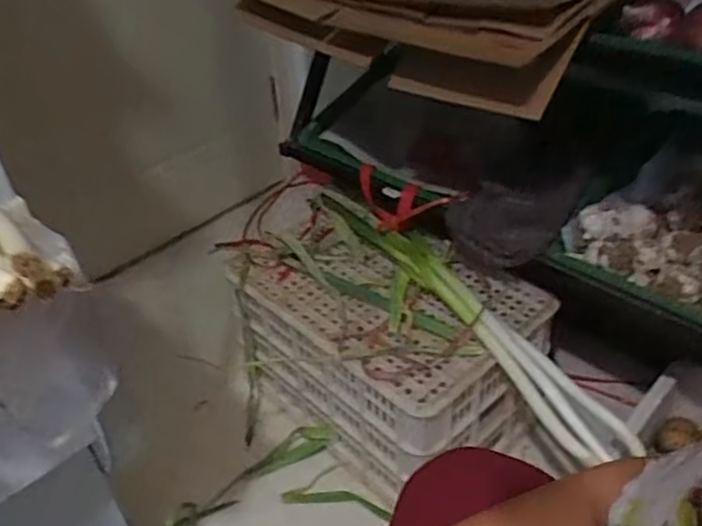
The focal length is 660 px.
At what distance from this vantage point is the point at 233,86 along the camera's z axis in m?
1.243

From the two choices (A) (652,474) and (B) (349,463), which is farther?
(B) (349,463)

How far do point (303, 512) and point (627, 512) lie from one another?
28.71 inches

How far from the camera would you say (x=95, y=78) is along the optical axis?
1.407m

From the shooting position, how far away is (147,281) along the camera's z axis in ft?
4.496

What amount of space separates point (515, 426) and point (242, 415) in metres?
0.466

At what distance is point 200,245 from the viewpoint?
135.5 cm

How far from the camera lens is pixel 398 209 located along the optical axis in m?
0.941

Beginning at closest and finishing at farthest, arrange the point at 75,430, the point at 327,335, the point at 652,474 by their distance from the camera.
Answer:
the point at 652,474 → the point at 75,430 → the point at 327,335

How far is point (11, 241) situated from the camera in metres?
0.496

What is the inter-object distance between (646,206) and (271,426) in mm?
684

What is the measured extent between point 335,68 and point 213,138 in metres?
0.731

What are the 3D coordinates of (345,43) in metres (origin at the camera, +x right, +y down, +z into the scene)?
(-0.006, -0.234, 0.701)

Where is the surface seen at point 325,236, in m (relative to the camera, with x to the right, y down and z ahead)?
(-0.039, -0.042, 1.017)

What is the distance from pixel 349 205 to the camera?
1.014m

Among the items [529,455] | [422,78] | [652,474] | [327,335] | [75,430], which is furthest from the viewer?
[529,455]

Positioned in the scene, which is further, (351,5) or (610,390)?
(610,390)

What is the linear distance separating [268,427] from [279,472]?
8.7 centimetres

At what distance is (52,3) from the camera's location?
1252 mm

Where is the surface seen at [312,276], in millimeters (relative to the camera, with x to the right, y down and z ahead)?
(-58, 20, 984)

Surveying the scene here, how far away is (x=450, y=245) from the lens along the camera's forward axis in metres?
0.919

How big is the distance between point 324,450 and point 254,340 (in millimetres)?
213
